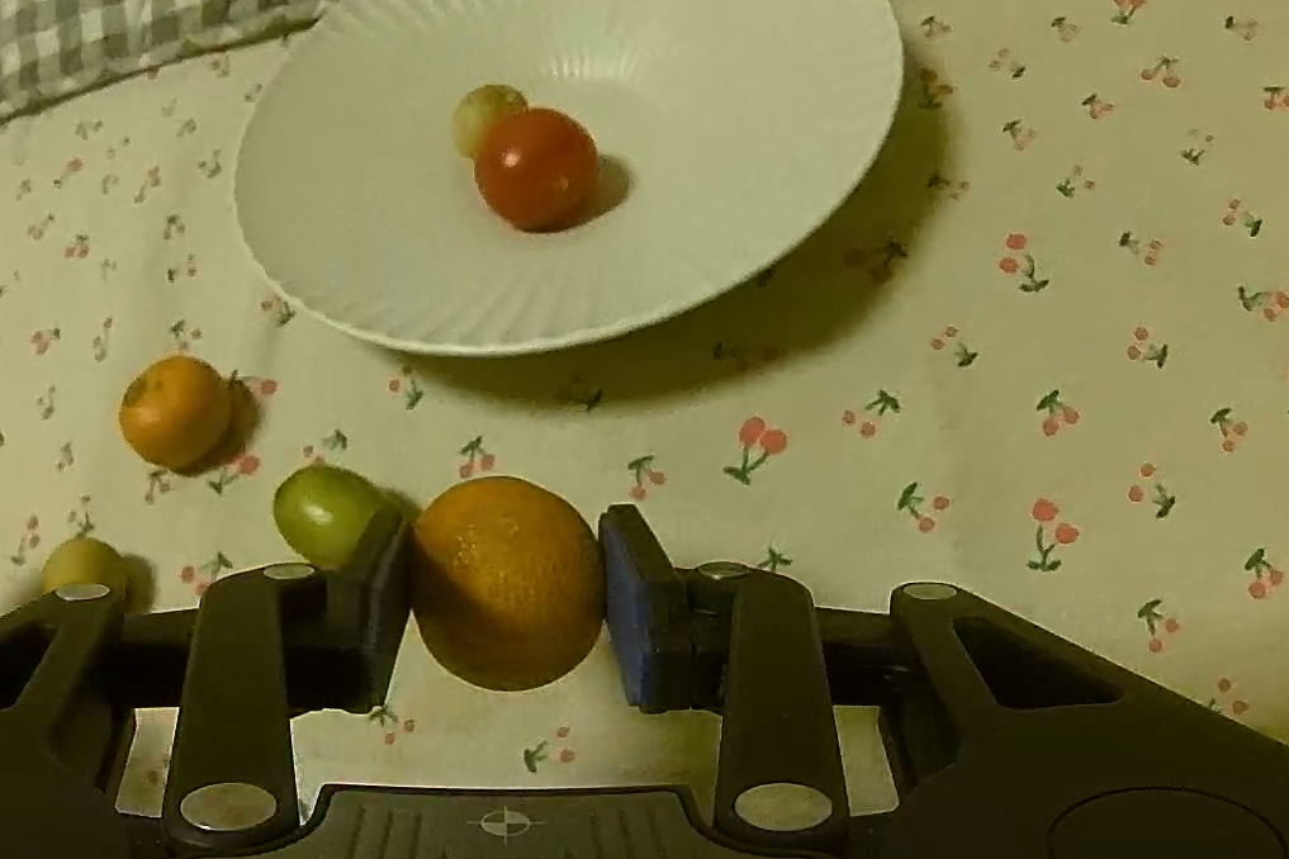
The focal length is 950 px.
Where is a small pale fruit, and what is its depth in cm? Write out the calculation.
Pixel: (489, 115)
Edges: (453, 141), (511, 87)
Size in pixels = √((511 − 453)² + (141 − 87)²) = 79 px
Physical size ≈ 2.6 cm
Depth = focal length × physical size ÷ size in pixels = 950 × 2.6 ÷ 79 = 31.3 cm
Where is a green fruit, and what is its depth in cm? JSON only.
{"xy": [325, 513], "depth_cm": 23.4}
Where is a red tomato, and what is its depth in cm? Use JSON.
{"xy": [534, 170], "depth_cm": 27.6}
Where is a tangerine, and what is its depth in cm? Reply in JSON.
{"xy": [174, 413], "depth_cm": 27.0}
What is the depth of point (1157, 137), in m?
0.243
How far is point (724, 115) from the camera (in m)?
0.292
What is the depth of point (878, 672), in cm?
8.4
